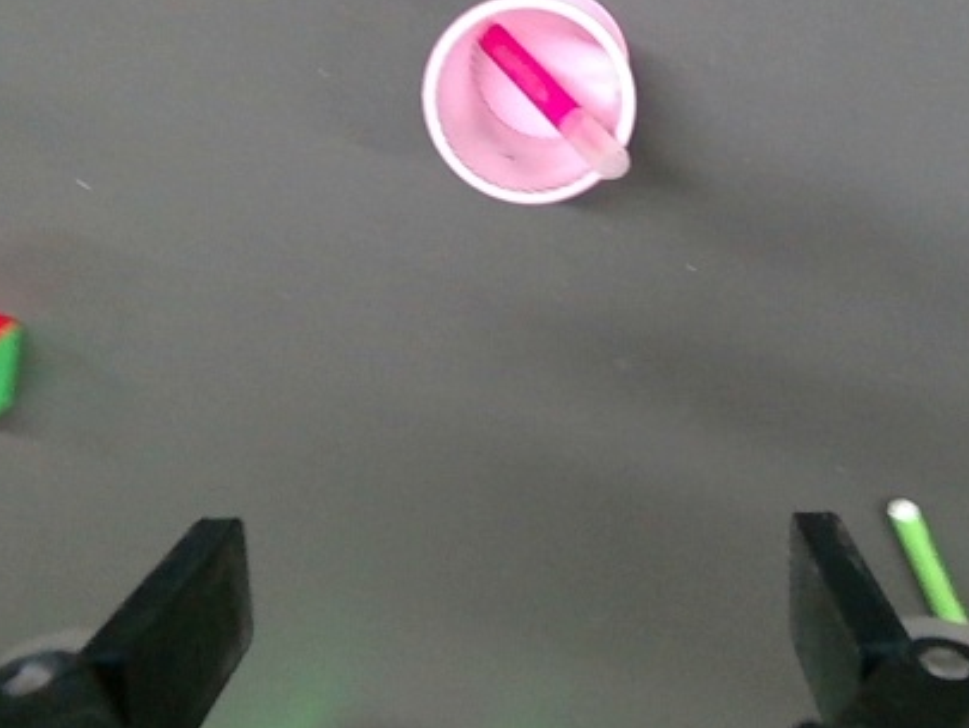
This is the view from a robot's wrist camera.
Q: In this image, how far are the gripper's fingertips from the pink cup at <491, 132>?
A: Right now, the pink cup at <491, 132> is 32.1 centimetres from the gripper tips.
Q: How much more forward travel do the fingers need to be level with the pink marker at <577, 125>?
A: The forward distance from the fingertips along the gripper's pointing direction to the pink marker at <577, 125> is 28.7 centimetres.
Q: camera image wise should i go up or down to be aiming at the pink marker at <577, 125>
A: In this camera frame, the fingers aim at the pink marker at <577, 125> once they move up.
Q: lateral offset of the pink marker at <577, 125> from the end effector's fingertips.
A: For the fingers to line up with the pink marker at <577, 125>, the hand should shift 0.8 centimetres to the right.
